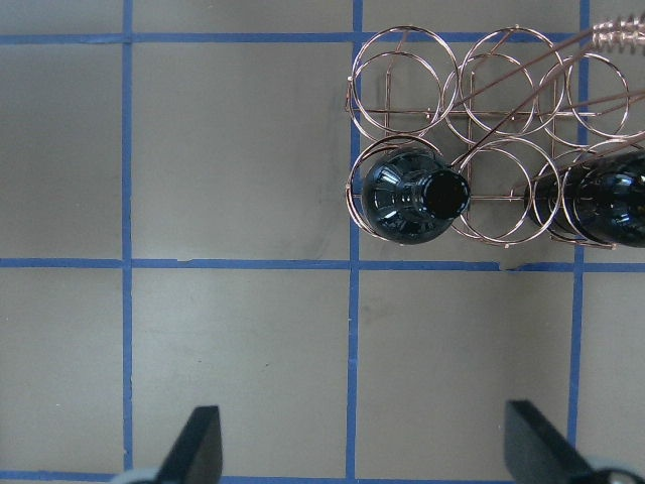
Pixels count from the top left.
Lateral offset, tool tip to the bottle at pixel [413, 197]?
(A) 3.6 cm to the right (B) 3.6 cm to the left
A
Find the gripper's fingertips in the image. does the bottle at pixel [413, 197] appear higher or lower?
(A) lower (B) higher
B
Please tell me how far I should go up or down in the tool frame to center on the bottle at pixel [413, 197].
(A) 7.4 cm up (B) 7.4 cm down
A
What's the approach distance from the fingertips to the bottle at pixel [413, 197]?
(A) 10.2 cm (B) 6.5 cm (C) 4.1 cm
A
